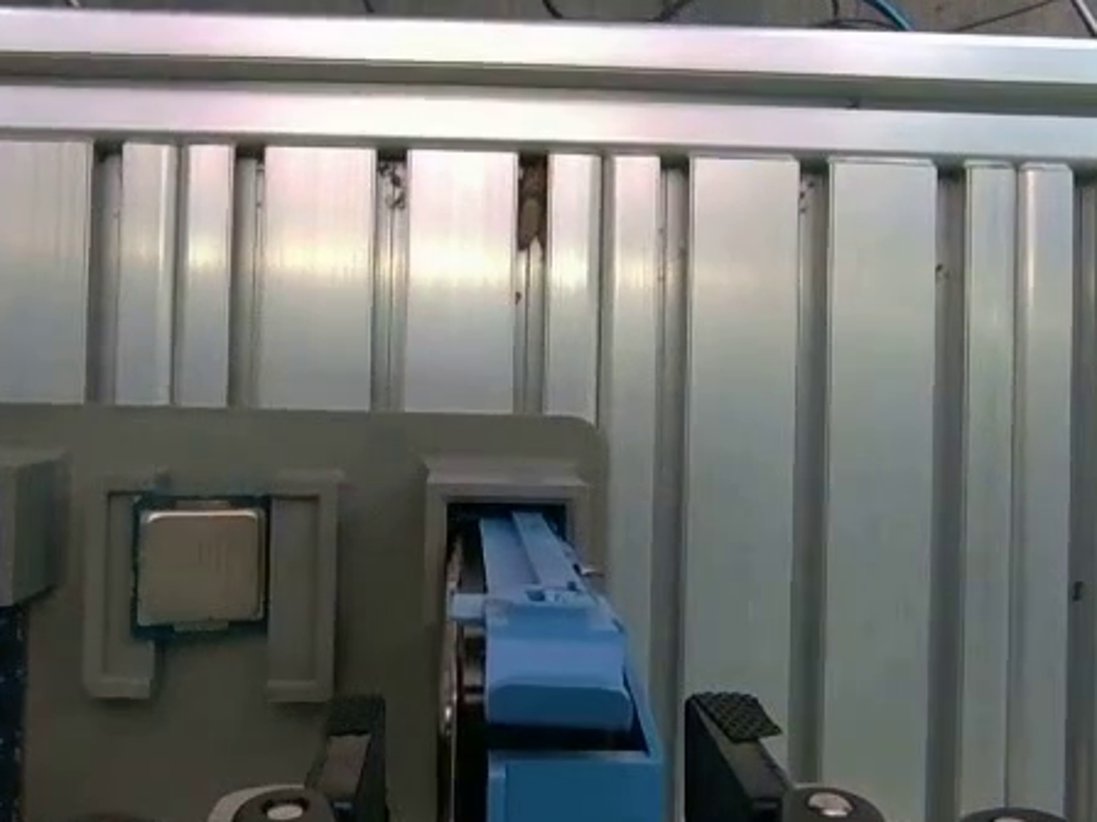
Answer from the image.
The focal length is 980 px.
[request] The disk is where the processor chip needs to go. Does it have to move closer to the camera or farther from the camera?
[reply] Closer
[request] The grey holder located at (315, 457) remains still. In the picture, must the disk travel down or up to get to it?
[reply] Up
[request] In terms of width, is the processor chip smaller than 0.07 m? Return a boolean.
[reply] True
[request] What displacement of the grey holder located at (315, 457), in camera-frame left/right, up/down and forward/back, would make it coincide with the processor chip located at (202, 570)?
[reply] Left 0.028 m, down 0.028 m, back 0.010 m
